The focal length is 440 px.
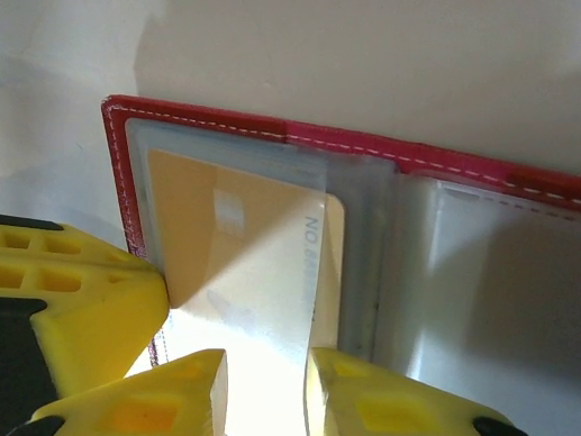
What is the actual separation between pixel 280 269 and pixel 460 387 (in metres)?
0.042

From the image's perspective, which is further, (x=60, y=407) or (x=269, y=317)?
(x=269, y=317)

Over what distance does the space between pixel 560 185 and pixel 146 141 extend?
0.276 feet

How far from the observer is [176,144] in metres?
0.098

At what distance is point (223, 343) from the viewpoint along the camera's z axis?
0.117 m

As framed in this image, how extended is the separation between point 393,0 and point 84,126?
0.106 m

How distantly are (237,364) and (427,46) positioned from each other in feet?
0.290

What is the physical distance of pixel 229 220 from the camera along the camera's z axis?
9.7 centimetres

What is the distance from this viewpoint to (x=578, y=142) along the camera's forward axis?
0.065 meters

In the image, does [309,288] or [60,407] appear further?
[309,288]

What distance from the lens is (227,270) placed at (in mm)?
104

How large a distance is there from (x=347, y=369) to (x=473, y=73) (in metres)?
0.054

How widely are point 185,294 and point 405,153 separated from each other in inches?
2.81

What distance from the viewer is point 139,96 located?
0.116m

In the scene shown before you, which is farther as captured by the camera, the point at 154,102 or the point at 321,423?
the point at 154,102

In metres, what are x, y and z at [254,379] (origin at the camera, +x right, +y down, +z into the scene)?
(-0.009, 0.042, 0.115)

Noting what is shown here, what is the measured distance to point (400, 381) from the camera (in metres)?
0.076

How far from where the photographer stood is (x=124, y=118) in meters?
0.113

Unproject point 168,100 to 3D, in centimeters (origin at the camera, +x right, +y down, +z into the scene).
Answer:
(-3.1, -3.0, 11.0)

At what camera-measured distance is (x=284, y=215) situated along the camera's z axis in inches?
3.44

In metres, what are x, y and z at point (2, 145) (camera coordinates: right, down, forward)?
(-0.124, -0.031, 0.181)
